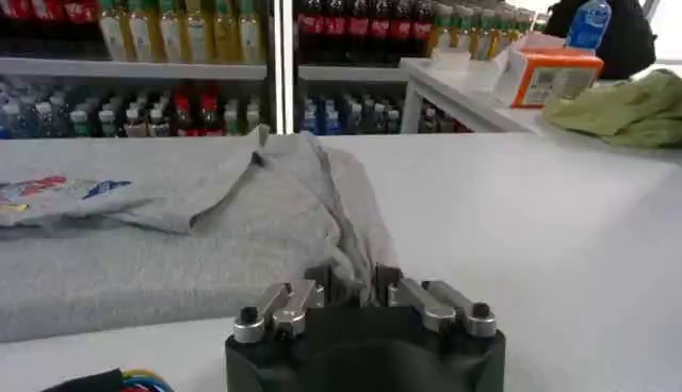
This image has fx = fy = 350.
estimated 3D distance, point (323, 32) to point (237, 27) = 25 centimetres
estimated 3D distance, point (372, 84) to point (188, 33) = 57 centimetres
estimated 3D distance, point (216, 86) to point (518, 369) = 113 centimetres
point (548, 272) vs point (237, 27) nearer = point (548, 272)
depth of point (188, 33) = 95 centimetres
